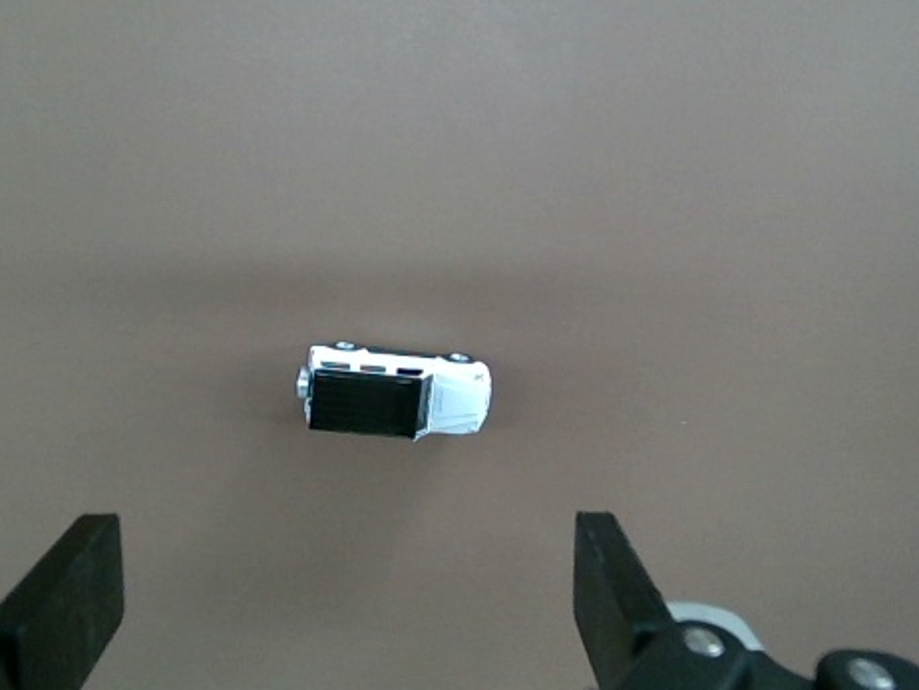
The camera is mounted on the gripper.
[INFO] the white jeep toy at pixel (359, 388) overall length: 12.9 cm
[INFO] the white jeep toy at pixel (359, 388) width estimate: 5.4 cm
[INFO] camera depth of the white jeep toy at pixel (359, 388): 49.8 cm
